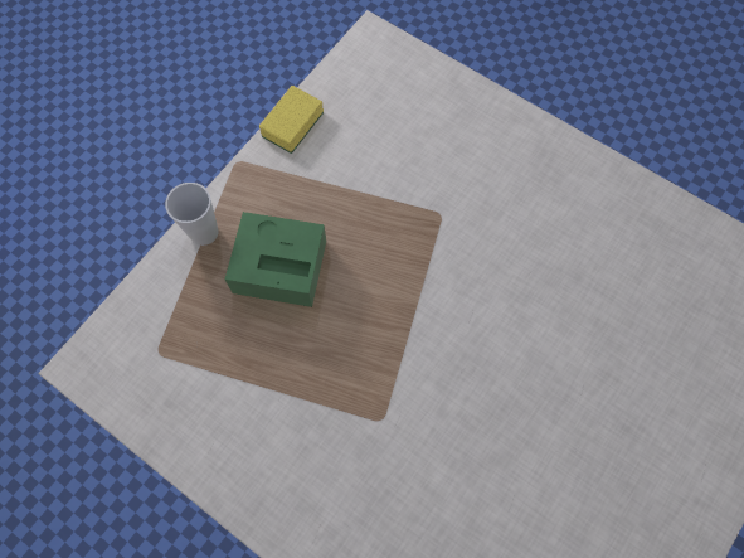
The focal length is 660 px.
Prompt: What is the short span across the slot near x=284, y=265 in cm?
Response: 2.6 centimeters

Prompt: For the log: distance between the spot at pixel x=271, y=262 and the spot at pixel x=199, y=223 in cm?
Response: 13.6 centimeters

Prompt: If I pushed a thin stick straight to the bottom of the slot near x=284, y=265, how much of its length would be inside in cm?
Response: 1.7 centimeters

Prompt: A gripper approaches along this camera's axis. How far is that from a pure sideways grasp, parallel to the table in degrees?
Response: 69°

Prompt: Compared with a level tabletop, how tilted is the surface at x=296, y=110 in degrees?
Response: 0°

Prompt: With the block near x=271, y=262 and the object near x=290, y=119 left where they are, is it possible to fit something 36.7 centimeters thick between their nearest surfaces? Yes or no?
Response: no

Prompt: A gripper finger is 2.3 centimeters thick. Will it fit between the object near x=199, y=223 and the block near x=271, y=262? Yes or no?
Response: yes

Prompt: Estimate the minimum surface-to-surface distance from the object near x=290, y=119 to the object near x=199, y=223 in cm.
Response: 19.1 centimeters

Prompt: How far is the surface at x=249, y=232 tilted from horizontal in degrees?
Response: 0°

